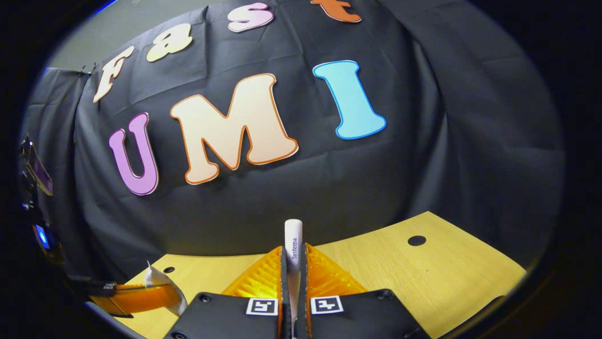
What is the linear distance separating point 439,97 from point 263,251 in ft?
3.03

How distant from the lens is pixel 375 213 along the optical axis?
545 millimetres

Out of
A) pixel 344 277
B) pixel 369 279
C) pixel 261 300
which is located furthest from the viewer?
pixel 369 279

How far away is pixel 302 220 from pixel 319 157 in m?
0.22

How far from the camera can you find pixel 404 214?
561 millimetres

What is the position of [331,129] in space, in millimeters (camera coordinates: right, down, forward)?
(89, -132, 523)

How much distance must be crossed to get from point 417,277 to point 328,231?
0.33m

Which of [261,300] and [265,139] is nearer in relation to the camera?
[261,300]

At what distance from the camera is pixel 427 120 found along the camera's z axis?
1.752ft

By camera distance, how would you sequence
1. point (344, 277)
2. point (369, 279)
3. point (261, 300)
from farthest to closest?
point (369, 279) > point (344, 277) > point (261, 300)

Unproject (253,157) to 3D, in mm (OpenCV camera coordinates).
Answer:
(-137, -40, 517)

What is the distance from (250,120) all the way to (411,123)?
530 mm

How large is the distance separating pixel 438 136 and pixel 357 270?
1.953 feet

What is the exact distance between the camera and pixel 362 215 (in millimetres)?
542

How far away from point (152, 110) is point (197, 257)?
0.63 m

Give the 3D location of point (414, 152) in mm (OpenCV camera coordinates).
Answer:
(390, -67, 542)

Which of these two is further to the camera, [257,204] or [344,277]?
[257,204]

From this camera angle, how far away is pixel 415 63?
1.637ft

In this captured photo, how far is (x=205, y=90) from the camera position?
48.4 cm

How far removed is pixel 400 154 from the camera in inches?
21.09

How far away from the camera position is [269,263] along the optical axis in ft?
0.34

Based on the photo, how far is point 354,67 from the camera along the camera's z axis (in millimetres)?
506

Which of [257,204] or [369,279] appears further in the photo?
[257,204]
